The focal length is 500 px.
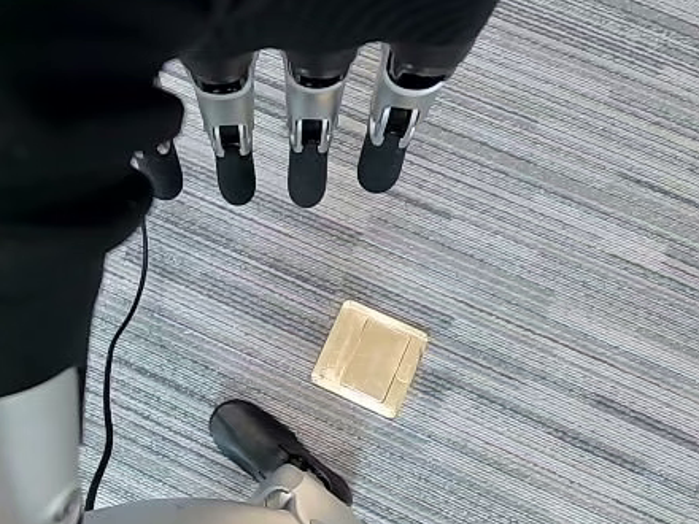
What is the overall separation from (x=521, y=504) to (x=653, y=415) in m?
0.17

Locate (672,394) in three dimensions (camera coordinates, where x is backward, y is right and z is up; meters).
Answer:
(-0.605, 0.351, -0.149)

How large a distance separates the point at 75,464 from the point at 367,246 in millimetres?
529

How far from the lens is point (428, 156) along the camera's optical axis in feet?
2.06

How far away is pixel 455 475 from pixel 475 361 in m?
0.13

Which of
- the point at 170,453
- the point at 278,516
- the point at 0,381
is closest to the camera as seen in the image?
the point at 0,381

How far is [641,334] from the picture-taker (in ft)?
2.01

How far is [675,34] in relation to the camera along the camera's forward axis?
68.9 centimetres

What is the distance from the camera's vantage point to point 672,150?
2.161 feet

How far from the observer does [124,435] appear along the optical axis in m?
0.51

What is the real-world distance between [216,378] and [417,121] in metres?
0.44

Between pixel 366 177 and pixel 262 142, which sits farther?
pixel 262 142

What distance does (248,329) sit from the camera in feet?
1.81

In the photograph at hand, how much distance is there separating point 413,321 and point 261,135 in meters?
0.28

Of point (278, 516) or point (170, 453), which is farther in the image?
point (170, 453)

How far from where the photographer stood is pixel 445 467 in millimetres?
557

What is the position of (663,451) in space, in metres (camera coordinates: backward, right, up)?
(-0.592, 0.338, -0.210)

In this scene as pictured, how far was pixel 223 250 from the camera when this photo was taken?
22.41 inches

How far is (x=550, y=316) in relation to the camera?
0.60 metres

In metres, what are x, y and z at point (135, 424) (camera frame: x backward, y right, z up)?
(-0.516, -0.238, -0.182)

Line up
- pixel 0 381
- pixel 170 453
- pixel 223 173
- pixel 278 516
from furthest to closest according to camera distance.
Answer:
1. pixel 170 453
2. pixel 278 516
3. pixel 223 173
4. pixel 0 381

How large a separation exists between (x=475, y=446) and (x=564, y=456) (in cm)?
9.6

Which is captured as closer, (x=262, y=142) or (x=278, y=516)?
(x=278, y=516)
